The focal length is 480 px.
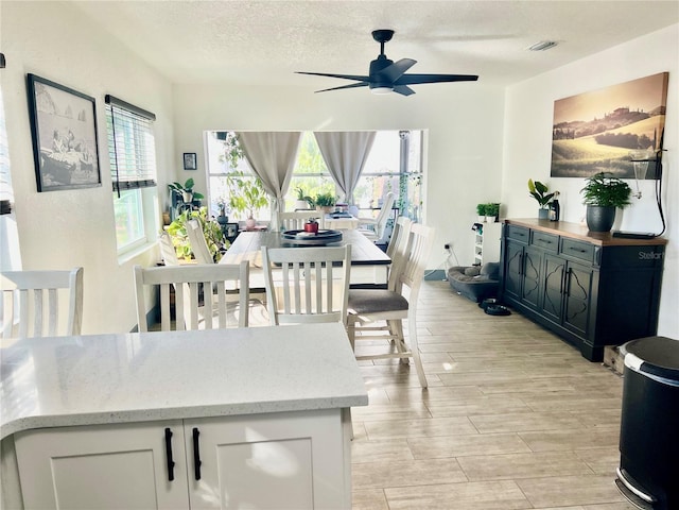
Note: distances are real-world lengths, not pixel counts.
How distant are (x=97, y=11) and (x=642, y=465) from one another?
12.6ft

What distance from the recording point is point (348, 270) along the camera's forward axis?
96.4 inches

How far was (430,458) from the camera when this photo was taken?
2.36 metres

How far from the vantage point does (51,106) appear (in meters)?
2.65

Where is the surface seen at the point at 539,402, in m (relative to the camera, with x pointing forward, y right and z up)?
(2.92, 1.22, -0.90)

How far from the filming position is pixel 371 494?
210 centimetres

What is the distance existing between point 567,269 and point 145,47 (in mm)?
3834

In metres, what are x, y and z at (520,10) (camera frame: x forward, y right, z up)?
(3.03, 1.14, 1.54)

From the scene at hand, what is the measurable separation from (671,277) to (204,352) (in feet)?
11.2

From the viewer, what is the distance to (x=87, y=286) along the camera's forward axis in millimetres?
3078

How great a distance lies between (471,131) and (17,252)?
5080mm

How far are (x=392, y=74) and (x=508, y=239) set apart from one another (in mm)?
2308

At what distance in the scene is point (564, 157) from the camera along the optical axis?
15.1 ft

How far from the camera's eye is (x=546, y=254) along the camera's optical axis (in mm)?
4125

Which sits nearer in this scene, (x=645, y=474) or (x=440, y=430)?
(x=645, y=474)

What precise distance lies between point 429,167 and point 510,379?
3.33m

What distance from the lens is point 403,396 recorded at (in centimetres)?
300

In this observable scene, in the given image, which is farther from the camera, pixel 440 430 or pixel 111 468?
pixel 440 430

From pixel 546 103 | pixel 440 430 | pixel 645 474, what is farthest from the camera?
pixel 546 103

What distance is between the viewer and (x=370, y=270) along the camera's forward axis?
11.1 feet

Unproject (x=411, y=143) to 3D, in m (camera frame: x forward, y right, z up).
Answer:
(8.26, 1.23, 1.91)

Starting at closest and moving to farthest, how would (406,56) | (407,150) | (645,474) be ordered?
(645,474) < (406,56) < (407,150)

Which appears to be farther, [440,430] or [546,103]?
[546,103]
